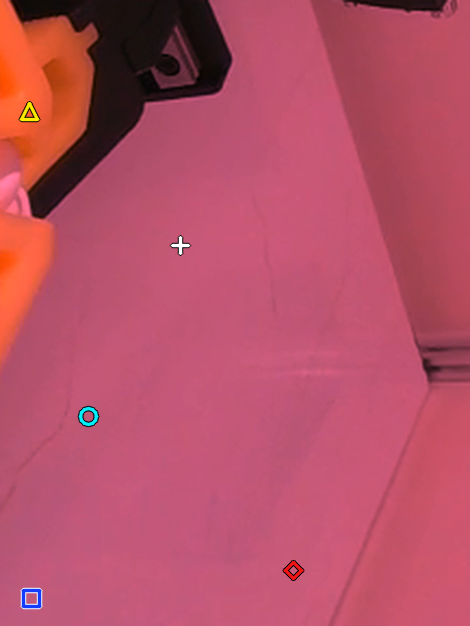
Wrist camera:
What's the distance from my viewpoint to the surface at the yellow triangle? about 0.084 metres
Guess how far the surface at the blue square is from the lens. about 0.426 metres
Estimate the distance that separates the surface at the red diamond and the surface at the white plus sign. about 0.250 metres
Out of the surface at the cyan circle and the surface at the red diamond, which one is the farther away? the surface at the red diamond
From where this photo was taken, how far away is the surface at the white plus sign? about 0.525 metres
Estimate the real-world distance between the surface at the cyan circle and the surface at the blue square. about 0.085 metres
